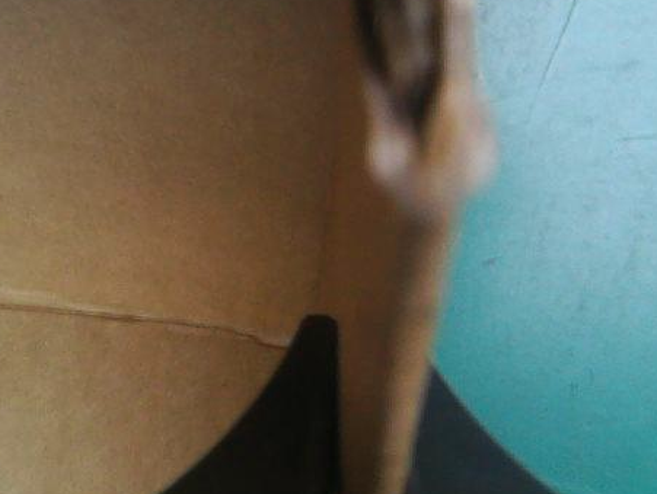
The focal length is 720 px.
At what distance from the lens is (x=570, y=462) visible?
0.231 metres

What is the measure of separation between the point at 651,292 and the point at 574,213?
0.033 m

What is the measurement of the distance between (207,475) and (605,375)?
0.577ft

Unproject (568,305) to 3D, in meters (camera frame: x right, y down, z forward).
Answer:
(0.072, 0.017, 0.218)

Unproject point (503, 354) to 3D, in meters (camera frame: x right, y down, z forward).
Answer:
(0.053, 0.033, 0.223)

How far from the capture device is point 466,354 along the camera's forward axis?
0.736ft

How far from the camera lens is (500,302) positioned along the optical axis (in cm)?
21.9

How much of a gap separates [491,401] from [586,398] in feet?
0.094

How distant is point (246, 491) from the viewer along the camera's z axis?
7.3 cm

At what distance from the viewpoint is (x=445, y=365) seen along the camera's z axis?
22.5 cm

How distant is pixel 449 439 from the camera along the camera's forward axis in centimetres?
8.4

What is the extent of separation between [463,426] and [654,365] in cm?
15.7

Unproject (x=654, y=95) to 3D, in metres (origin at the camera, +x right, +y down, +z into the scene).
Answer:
(0.092, -0.043, 0.200)

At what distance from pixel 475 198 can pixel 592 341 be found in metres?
0.058

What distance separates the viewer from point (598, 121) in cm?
20.3

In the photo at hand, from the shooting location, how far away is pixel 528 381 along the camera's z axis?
8.86 inches

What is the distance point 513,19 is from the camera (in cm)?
19.7

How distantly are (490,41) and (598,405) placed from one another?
0.116 m
